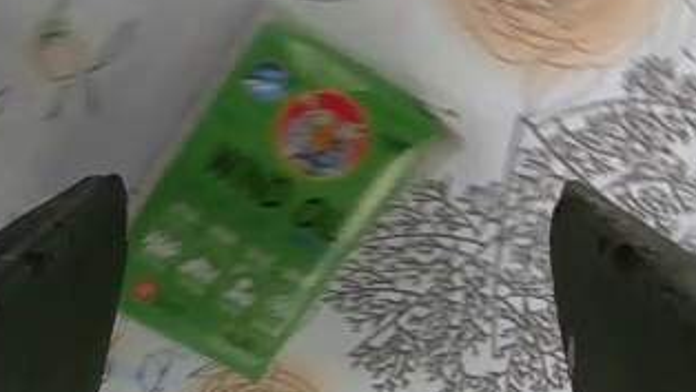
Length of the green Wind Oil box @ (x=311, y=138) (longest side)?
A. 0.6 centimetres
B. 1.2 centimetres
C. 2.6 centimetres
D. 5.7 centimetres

D. 5.7 centimetres

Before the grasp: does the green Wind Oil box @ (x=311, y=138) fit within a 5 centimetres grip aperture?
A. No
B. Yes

B. Yes

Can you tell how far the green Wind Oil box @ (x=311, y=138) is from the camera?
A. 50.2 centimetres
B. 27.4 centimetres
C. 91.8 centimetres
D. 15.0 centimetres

D. 15.0 centimetres

